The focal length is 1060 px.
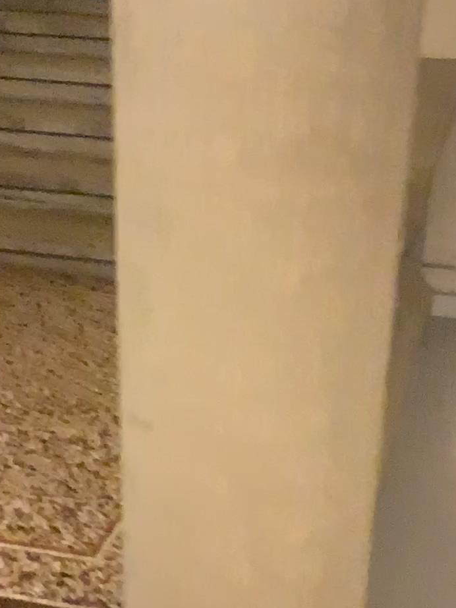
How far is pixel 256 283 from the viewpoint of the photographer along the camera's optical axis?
1.28 m

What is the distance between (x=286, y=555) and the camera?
55.7 inches

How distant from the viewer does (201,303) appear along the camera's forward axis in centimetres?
131

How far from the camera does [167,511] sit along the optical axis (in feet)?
4.72

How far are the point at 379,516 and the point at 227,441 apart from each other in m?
1.25

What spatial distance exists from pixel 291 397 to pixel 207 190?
282mm

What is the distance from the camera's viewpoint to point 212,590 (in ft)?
4.76

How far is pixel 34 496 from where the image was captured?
2.57 meters

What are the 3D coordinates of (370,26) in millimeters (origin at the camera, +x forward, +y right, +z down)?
(1188, 158, -307)

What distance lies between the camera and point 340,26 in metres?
1.18

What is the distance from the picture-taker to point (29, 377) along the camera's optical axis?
3.21 meters

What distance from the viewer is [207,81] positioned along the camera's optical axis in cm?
122

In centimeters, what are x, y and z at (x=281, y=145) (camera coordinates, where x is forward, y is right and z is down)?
(122, 6, -18)

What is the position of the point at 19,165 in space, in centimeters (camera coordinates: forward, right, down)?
(442, -87, -58)
